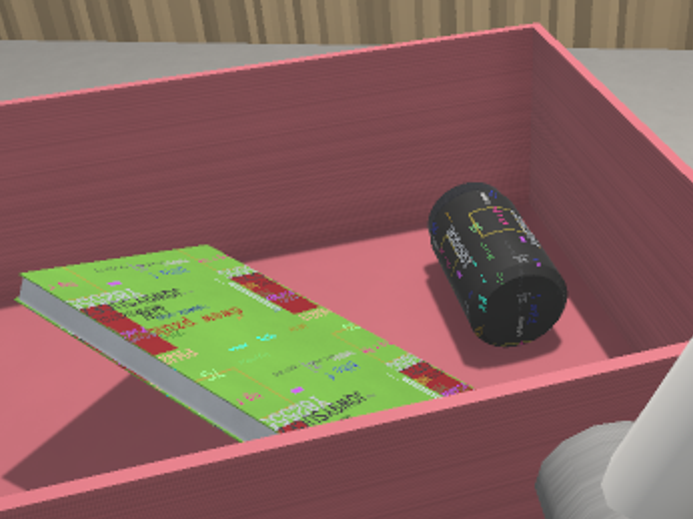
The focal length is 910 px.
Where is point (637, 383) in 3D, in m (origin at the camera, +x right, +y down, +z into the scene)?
(0.132, 0.056, 0.400)

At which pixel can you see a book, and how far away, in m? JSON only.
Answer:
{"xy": [231, 341], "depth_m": 0.553}

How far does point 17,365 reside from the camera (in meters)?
0.701

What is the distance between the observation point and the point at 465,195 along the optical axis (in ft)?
2.294

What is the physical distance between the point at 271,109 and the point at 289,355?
24.1 centimetres

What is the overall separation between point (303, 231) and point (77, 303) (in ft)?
0.915

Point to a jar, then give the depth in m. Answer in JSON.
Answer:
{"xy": [495, 265], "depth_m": 0.624}

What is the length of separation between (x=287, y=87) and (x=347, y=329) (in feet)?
0.682

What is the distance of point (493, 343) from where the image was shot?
0.649 metres

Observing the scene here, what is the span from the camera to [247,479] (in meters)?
0.383

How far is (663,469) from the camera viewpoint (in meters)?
0.295

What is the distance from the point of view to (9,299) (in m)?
0.771

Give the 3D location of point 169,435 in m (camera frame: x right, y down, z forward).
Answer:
(-0.118, 0.119, 0.624)

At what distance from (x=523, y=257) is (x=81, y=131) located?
34.3cm

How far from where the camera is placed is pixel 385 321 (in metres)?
0.699

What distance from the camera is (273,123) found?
72.7 centimetres
